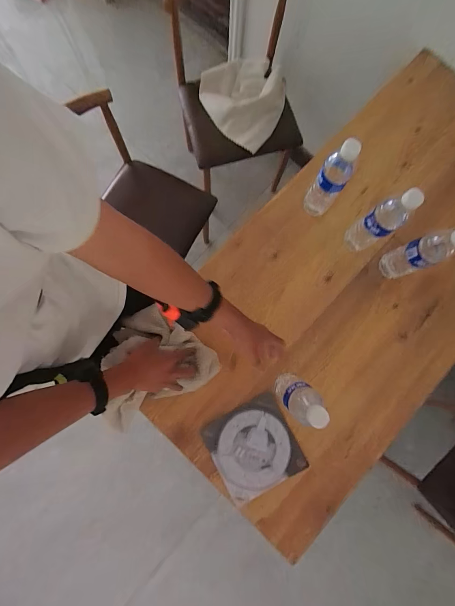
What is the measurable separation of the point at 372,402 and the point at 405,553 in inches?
41.86

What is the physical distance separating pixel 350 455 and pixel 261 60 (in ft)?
4.22

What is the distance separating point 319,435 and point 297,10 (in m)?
1.25

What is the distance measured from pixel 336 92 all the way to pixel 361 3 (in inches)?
10.40

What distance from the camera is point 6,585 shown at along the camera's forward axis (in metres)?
1.21

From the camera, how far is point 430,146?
29.65 inches

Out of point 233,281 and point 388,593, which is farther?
point 388,593

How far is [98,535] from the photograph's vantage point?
1262mm

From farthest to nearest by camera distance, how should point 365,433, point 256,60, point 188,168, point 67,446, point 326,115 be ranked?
point 188,168
point 67,446
point 326,115
point 256,60
point 365,433

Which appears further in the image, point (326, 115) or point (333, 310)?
point (326, 115)

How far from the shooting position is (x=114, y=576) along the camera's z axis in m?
1.20

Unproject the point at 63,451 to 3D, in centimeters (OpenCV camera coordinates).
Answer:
(-72.8, 65.9, 131.5)

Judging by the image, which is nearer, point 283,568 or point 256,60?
point 256,60

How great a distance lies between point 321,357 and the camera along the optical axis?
0.68m

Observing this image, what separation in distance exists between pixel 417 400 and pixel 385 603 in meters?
1.13

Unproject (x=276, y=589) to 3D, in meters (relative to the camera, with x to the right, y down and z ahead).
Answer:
(0.215, 1.263, 1.306)

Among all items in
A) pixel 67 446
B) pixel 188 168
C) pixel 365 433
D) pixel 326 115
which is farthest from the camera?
pixel 188 168

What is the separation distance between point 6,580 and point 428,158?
2099mm

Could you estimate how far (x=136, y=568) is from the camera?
1.19 metres

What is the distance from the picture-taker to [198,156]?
3.590 feet

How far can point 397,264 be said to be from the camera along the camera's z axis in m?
0.65

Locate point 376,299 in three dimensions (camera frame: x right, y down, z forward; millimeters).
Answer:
(349, -8, 697)

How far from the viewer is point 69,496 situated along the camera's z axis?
1300mm
